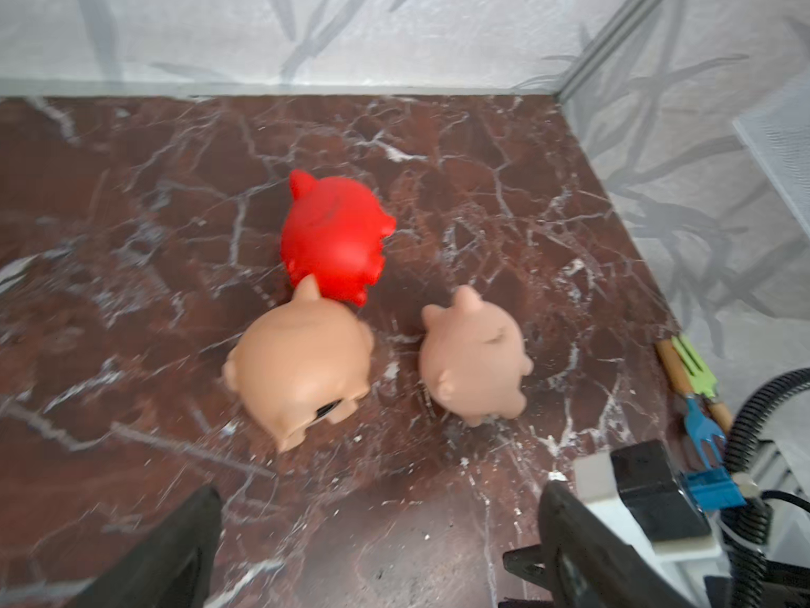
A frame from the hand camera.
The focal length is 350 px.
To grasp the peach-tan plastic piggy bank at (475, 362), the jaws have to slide right.
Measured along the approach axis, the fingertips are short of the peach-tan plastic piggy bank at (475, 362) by 21.3 cm.
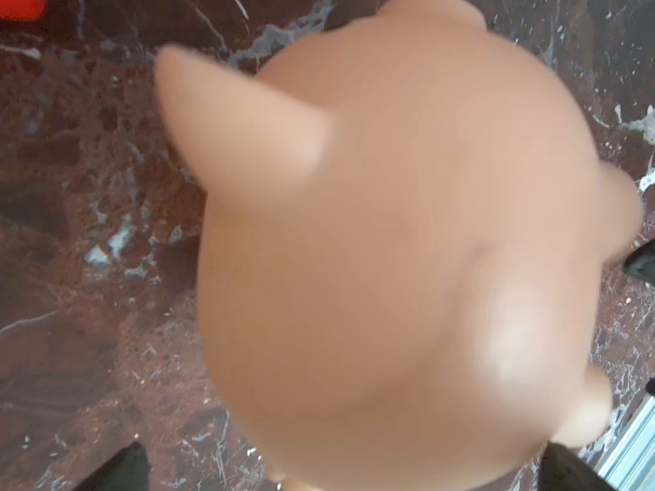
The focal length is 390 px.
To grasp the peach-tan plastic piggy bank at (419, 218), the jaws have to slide right.
